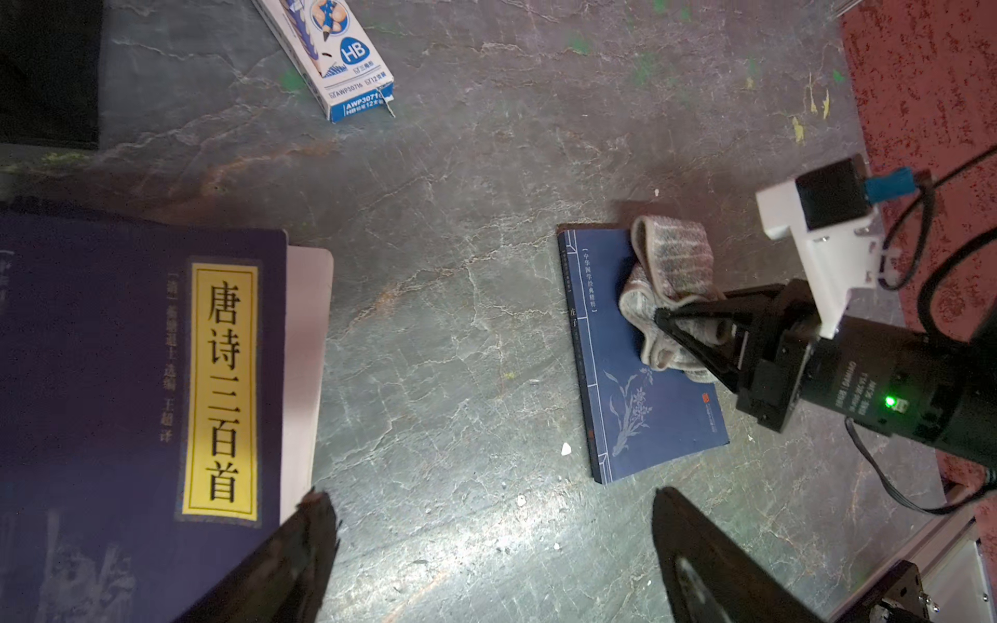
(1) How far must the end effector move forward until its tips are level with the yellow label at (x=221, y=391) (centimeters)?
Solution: 4.5 cm forward.
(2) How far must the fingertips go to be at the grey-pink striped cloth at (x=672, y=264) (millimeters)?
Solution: The grey-pink striped cloth at (x=672, y=264) is 248 mm away.
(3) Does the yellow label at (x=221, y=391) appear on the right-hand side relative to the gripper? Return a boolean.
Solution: False
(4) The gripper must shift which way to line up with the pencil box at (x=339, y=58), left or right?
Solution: Easy: left.
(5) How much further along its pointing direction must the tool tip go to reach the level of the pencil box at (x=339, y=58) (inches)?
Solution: That'd be 8.0 in.
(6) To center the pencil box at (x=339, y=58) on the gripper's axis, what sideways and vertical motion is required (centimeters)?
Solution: The alignment correction needed for the pencil box at (x=339, y=58) in the tool frame is 9.8 cm left and 12.1 cm up.
